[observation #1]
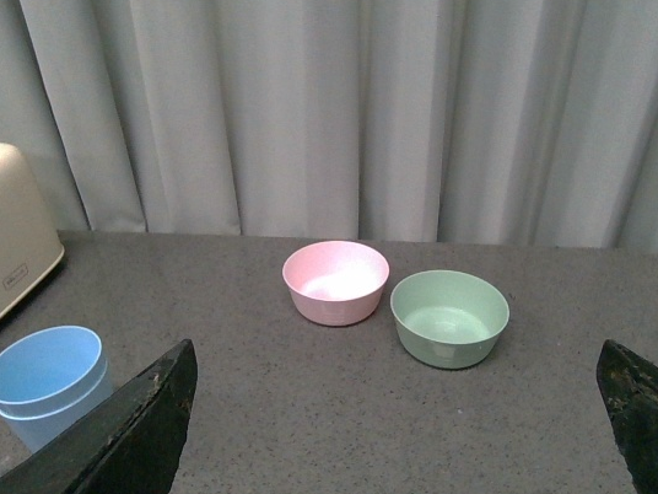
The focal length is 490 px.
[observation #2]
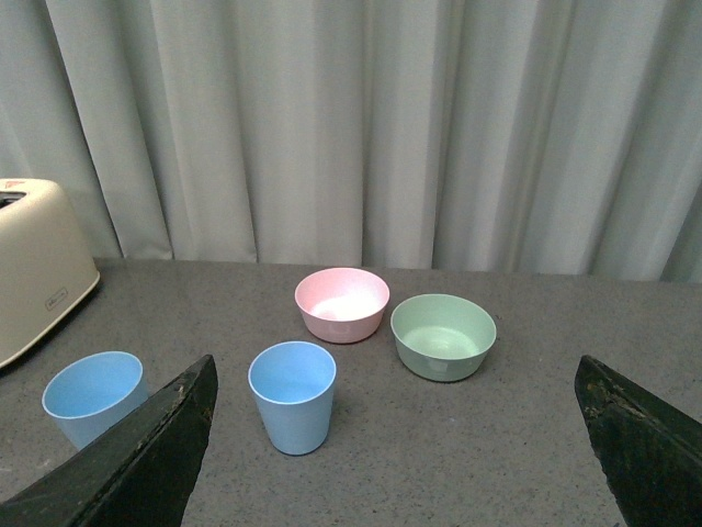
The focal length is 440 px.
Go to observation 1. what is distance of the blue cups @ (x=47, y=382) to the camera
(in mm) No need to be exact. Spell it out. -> Three hundred ninety-three millimetres
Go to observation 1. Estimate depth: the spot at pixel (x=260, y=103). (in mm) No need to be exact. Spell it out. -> Six hundred twenty-three millimetres
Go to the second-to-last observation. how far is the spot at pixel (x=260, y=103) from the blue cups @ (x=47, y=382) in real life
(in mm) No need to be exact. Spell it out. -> Three hundred ninety-four millimetres
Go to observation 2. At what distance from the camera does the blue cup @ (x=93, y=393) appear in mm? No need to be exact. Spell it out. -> Three hundred ninety-three millimetres
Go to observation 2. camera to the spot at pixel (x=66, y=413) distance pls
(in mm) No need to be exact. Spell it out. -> Three hundred sixty-one millimetres
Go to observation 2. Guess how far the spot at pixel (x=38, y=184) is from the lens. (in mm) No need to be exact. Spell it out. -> Five hundred fifty-four millimetres
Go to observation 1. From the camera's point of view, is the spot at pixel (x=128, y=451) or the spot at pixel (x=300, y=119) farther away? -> The spot at pixel (x=300, y=119)
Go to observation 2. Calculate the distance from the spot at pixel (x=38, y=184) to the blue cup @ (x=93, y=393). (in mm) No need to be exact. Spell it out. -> Three hundred twenty millimetres
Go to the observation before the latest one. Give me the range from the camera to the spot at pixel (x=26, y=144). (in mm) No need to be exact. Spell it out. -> Six hundred fifty-six millimetres
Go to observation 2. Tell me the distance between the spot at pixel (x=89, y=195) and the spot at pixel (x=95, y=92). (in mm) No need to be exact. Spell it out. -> One hundred sixty-nine millimetres
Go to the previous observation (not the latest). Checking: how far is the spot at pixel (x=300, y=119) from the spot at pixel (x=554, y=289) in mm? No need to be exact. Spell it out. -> Three hundred eighty-one millimetres
